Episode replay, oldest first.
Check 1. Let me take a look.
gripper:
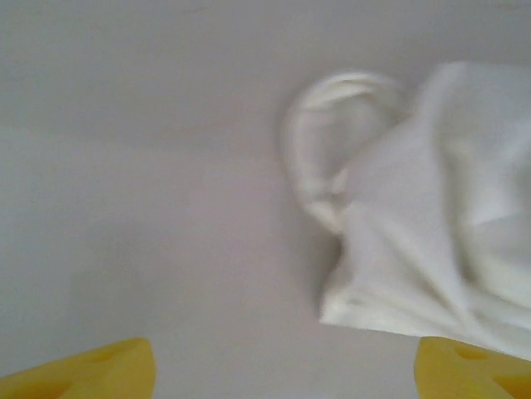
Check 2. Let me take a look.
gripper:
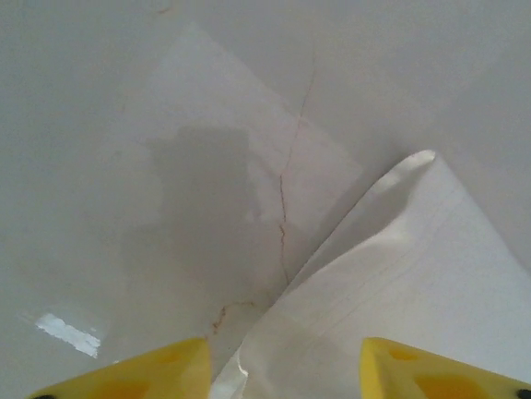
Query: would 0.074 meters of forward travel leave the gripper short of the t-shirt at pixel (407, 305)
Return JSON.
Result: {"value": false}
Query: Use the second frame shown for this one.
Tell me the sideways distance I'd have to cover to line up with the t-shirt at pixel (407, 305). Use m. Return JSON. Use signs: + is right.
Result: {"right_m": 0.047}
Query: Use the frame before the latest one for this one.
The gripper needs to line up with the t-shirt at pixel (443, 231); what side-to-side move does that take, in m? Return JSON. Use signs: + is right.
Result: {"right_m": 0.096}
